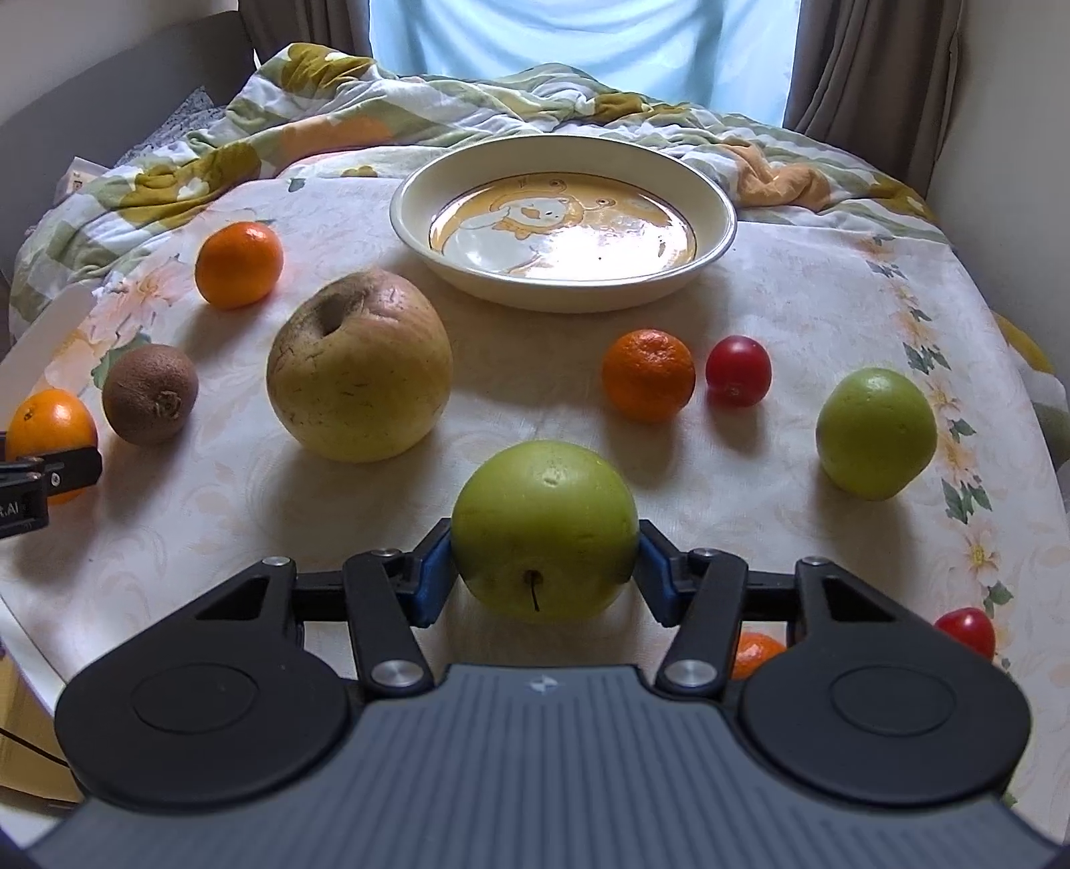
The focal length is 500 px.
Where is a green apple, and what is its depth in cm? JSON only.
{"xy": [546, 522], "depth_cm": 10.9}
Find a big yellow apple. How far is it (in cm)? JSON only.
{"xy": [358, 368], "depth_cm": 14.8}
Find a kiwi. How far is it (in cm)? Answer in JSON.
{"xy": [150, 395], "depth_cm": 17.0}
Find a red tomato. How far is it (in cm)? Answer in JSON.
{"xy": [738, 370], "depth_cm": 19.6}
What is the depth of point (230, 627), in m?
0.06
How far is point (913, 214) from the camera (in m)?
0.73
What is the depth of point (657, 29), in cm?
109.0
